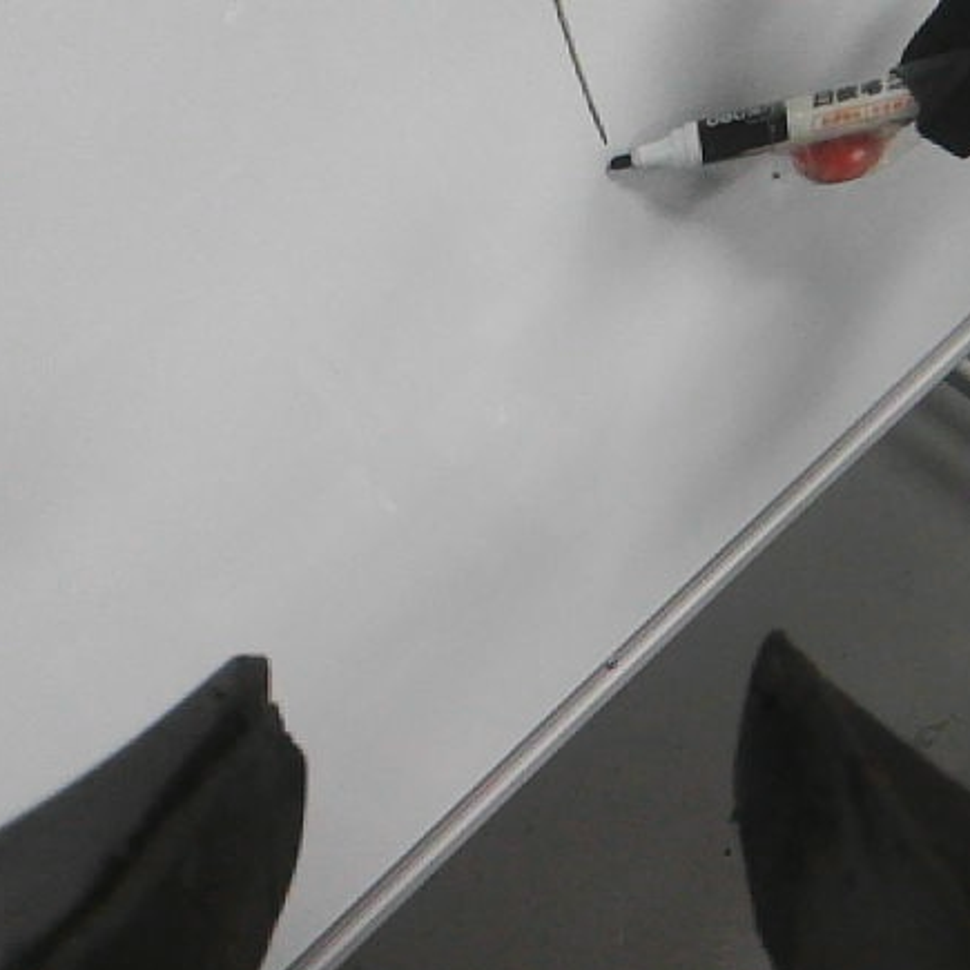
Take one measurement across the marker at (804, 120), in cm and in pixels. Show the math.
True size ≈ 9.7 cm
Edge pixels: (609, 170), (912, 93)
Size in the image = √((912 − 609)² + (170 − 93)²) = 313 px
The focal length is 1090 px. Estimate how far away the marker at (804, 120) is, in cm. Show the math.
Distance from the camera = focal length × true size ÷ size in the image = 1090 × 9.7 ÷ 313 = 33.8 cm
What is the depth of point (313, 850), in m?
0.40
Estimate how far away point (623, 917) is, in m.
1.08
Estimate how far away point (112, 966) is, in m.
0.07
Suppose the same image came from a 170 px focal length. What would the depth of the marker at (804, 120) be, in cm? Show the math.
Distance from the camera = focal length × true size ÷ size in the image = 170 × 9.7 ÷ 313 = 5.3 cm
